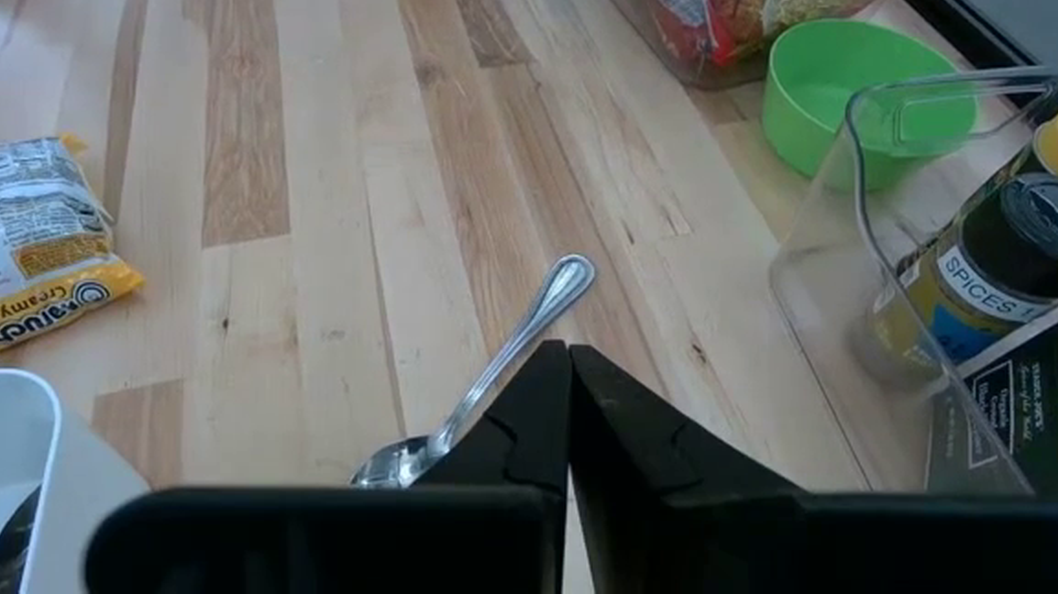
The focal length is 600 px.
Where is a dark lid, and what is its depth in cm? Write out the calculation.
Position in the image: (1033, 226)
Edge pixels: (1030, 175), (1030, 294)
Apparent size = 294 - 175 = 119 px
Physical size ≈ 4.4 cm
Depth = focal length * physical size / apparent size = 600 * 4.4 / 119 = 22.2 cm
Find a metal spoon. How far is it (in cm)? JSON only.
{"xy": [400, 462], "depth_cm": 24.0}
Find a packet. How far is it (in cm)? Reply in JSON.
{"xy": [26, 266], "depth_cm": 26.5}
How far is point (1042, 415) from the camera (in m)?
0.214
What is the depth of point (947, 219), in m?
0.354
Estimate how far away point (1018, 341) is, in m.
0.255
